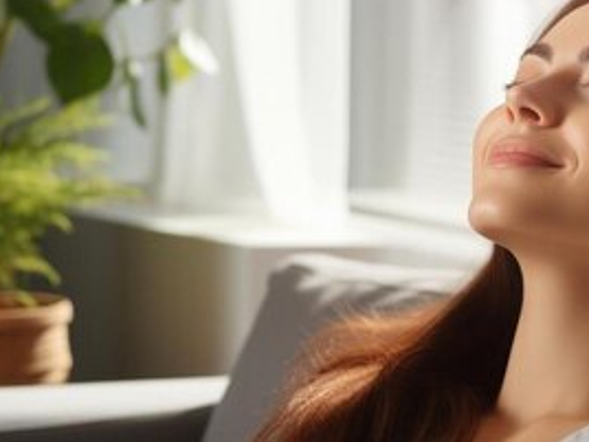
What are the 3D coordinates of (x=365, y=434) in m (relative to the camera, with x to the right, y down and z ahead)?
(0.06, 0.17, 1.58)

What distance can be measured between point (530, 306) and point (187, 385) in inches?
35.4

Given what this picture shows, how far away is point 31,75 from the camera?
4402 millimetres

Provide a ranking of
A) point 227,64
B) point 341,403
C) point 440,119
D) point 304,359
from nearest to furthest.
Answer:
point 341,403 < point 304,359 < point 440,119 < point 227,64

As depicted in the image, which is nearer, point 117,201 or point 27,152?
point 27,152

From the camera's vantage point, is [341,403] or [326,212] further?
[326,212]

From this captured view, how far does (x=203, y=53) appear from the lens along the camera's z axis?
3.64 metres

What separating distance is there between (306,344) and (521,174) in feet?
2.03

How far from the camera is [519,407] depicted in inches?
60.3

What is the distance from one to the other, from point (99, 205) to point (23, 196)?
0.85 metres

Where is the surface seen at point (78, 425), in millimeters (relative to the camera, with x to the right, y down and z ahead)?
(-235, 222, 2170)

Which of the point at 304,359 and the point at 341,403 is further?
the point at 304,359

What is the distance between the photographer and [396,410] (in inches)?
62.4

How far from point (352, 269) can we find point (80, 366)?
6.94 feet

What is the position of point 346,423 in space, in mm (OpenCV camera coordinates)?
(41, 162, 1590)

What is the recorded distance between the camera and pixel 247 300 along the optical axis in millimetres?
3233

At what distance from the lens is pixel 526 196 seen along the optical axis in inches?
56.6

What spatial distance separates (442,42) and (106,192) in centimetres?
69

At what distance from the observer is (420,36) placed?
314 centimetres

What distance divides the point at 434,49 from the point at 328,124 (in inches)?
13.9

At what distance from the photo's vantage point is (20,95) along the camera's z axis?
4.39 metres

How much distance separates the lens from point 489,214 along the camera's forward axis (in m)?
1.45

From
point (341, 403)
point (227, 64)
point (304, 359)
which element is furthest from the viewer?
point (227, 64)
